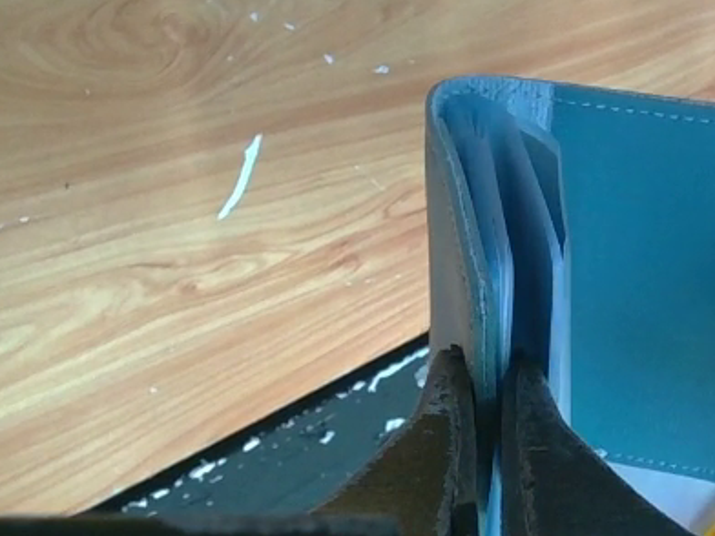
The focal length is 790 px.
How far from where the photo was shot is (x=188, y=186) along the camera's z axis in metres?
0.287

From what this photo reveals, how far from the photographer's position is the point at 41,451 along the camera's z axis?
0.957 ft

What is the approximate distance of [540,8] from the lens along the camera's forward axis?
0.360m

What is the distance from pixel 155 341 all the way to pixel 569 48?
0.780ft

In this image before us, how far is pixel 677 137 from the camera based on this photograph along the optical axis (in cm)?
15.2

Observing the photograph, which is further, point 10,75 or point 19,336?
point 19,336

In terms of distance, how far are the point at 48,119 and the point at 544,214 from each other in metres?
0.171

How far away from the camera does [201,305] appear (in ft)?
1.011

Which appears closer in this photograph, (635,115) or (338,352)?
(635,115)

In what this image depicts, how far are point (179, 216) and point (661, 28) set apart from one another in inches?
11.55

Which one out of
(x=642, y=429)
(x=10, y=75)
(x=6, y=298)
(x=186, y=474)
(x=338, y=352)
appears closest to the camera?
(x=642, y=429)

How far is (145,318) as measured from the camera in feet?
0.971

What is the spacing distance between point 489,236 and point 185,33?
17.1 centimetres

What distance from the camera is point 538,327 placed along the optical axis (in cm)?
12.9

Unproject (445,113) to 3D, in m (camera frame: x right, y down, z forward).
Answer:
(0.018, -0.030, 0.156)

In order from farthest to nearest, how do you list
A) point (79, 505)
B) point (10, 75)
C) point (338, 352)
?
point (338, 352), point (79, 505), point (10, 75)

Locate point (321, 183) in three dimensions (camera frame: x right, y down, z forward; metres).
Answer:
(-0.013, -0.034, 0.321)

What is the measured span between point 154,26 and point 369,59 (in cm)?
8.6

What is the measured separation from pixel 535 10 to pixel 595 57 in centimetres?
5.9

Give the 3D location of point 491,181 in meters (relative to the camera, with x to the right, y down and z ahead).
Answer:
(0.024, -0.015, 0.136)

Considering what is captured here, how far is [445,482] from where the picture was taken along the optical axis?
0.280 feet

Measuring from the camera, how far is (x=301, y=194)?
317 millimetres

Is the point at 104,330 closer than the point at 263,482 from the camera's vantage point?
Yes
